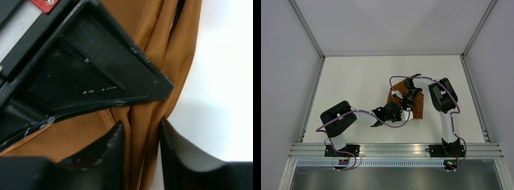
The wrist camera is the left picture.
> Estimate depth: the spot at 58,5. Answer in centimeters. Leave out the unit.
8.5
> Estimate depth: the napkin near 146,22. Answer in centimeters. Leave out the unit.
14.3
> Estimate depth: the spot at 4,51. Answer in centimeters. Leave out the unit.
8.2
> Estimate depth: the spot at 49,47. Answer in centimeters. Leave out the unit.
8.9
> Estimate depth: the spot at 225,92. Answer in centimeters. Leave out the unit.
13.2
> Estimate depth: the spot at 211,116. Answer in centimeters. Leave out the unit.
13.6
